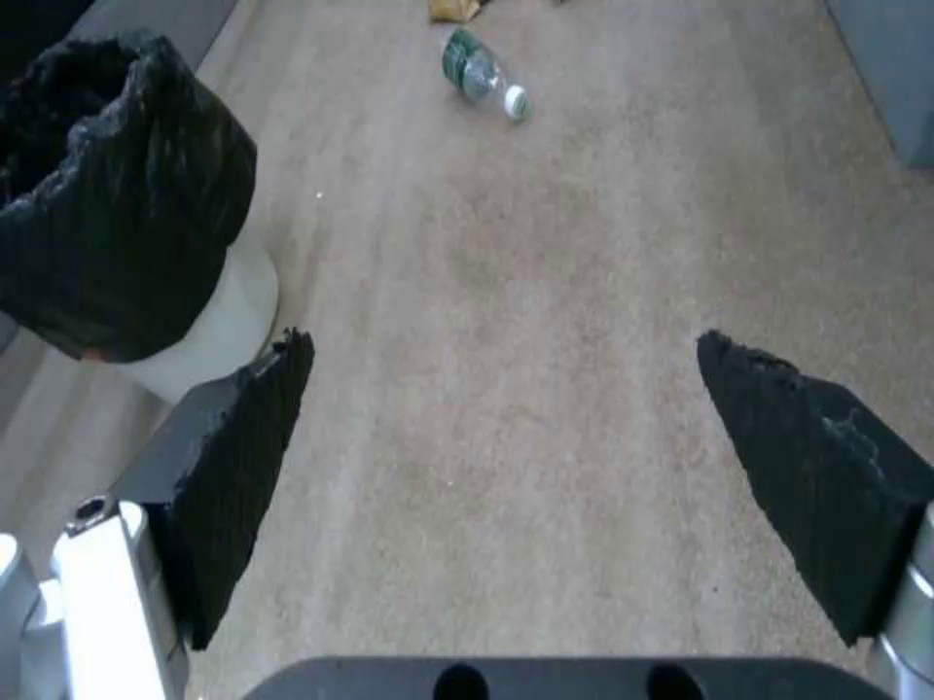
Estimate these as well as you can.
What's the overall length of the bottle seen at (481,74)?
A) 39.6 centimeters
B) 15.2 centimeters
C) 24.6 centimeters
B)
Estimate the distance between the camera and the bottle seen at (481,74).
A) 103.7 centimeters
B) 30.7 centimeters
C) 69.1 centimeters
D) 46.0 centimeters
C)
